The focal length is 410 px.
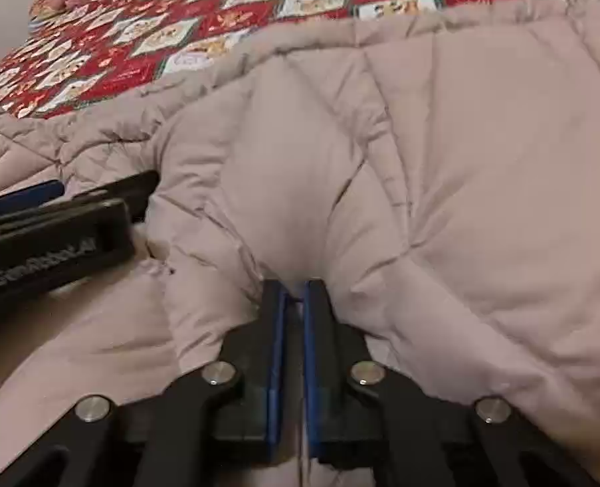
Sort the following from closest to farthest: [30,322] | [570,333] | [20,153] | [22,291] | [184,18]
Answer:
[570,333], [22,291], [30,322], [20,153], [184,18]

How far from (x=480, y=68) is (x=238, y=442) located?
130mm

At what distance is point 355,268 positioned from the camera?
110mm

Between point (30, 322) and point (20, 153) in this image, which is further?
point (20, 153)

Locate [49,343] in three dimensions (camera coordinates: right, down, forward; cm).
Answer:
(-8.2, 3.6, 11.3)

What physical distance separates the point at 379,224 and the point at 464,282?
2.9cm

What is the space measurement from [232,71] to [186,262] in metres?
0.082

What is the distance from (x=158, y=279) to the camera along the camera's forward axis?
0.429 ft

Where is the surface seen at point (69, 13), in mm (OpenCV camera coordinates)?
(-755, -719, 1002)

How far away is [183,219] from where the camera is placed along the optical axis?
0.147m

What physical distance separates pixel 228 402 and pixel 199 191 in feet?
0.297

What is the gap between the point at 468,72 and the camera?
120 mm

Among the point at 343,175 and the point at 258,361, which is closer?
the point at 258,361

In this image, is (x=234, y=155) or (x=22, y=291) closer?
(x=22, y=291)

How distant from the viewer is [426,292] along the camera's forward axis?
95mm

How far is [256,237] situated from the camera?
0.425 ft

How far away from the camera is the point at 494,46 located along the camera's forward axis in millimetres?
124

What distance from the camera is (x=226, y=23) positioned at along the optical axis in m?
0.419

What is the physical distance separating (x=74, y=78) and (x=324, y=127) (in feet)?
1.545

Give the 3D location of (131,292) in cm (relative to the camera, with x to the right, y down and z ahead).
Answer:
(-5.5, 1.7, 12.4)

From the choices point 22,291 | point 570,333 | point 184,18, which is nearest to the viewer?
point 570,333

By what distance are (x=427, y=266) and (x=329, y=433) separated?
0.049 metres

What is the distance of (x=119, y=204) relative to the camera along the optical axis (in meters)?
0.122
